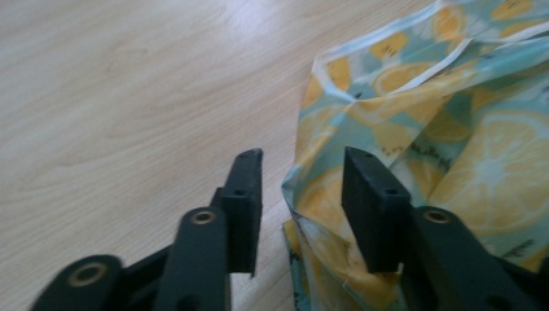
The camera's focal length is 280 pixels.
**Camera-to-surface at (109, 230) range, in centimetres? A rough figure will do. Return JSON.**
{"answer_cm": 15}

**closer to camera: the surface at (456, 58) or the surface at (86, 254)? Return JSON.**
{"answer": "surface at (86, 254)"}

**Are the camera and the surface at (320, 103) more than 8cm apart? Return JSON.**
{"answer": true}

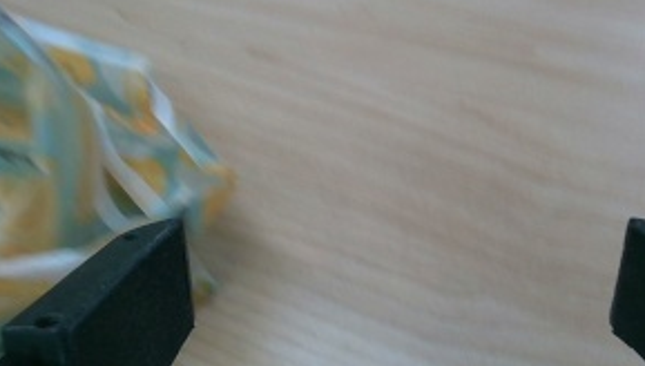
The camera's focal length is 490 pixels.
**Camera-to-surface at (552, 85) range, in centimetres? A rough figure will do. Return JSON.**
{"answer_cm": 23}

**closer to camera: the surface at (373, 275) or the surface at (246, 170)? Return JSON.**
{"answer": "surface at (373, 275)"}

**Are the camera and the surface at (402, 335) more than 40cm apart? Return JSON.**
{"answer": false}

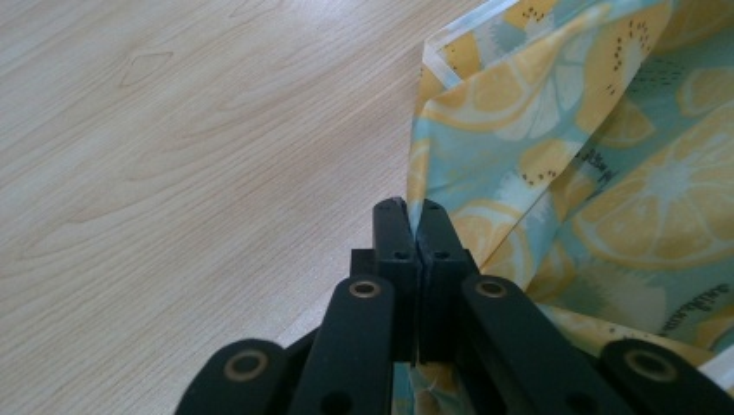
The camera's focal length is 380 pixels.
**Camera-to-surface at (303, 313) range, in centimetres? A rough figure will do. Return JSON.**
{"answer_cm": 15}

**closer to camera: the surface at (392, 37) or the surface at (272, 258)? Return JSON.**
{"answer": "surface at (272, 258)"}

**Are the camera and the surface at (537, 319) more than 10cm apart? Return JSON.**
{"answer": false}

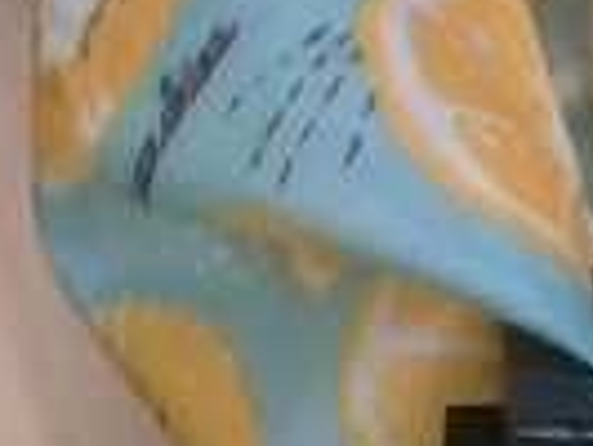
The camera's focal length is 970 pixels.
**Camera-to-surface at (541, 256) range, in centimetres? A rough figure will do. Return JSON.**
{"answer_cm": 9}

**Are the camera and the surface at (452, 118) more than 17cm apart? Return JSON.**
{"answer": false}

